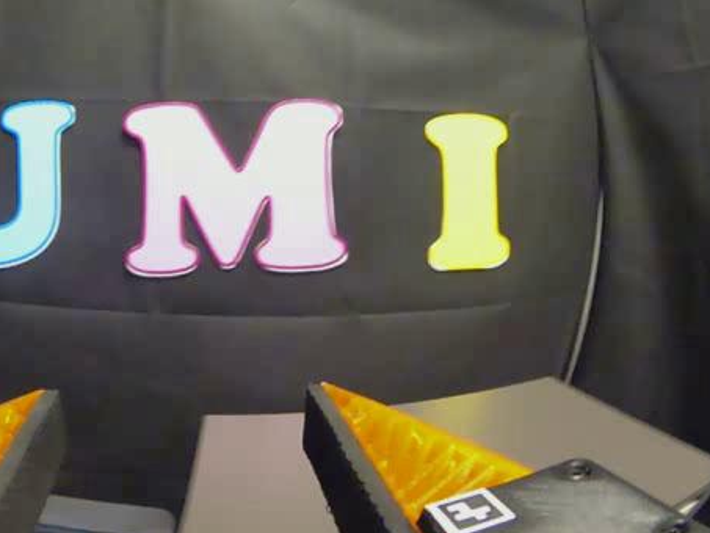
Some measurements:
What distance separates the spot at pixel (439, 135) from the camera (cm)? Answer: 64.9 centimeters
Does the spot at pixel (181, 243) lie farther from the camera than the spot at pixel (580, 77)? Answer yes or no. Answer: No
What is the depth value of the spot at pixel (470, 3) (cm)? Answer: 64.3 centimeters
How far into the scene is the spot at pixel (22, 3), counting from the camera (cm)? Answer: 47.5 centimeters
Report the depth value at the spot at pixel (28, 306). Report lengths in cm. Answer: 52.6 centimeters
